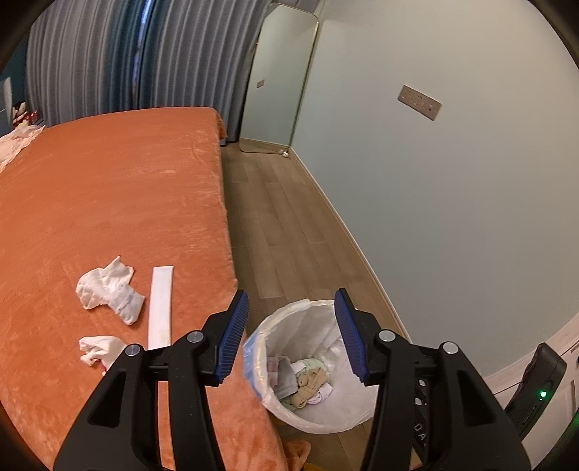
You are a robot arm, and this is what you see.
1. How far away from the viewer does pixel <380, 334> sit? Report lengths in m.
0.08 m.
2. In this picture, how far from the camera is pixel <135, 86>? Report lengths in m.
1.15 m.
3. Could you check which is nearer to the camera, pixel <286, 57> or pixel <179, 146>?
Pixel <179, 146>.
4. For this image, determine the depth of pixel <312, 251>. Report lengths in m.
1.25 m.
